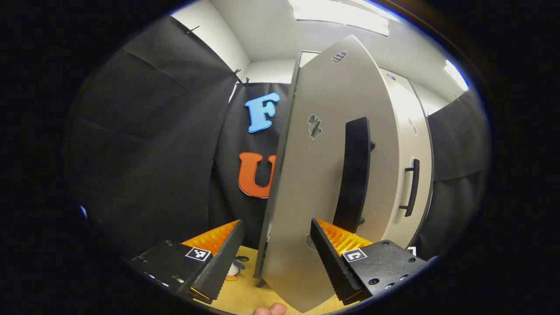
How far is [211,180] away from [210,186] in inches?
1.90

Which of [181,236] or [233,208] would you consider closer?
[181,236]

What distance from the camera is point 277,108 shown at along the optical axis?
3.118 ft

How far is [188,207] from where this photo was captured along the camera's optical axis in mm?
628

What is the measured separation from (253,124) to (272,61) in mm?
1490

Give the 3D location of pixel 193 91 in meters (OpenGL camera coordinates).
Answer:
(-0.500, 0.451, -0.607)

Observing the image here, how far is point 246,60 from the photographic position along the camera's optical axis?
154.7 cm

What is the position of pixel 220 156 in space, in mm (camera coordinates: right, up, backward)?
(-392, 24, -871)

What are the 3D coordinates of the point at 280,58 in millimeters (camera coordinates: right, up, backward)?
(14, 1700, -1556)

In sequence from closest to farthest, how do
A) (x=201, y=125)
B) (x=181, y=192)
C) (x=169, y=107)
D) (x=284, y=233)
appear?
(x=284, y=233), (x=169, y=107), (x=181, y=192), (x=201, y=125)

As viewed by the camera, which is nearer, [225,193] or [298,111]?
[298,111]

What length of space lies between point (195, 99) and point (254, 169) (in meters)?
0.623

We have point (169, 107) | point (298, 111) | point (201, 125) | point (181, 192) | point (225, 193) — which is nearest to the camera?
point (298, 111)

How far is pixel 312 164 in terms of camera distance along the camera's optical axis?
0.251 metres

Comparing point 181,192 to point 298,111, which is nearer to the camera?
point 298,111

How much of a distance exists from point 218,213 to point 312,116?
0.868 m

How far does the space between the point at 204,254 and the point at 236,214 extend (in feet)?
2.794

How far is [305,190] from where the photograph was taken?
0.813 feet

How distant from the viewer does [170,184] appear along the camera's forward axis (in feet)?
1.756

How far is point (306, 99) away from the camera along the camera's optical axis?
30.8 centimetres

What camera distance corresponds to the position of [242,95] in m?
1.005

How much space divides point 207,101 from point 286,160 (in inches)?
29.60

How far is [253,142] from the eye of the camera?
0.919 metres
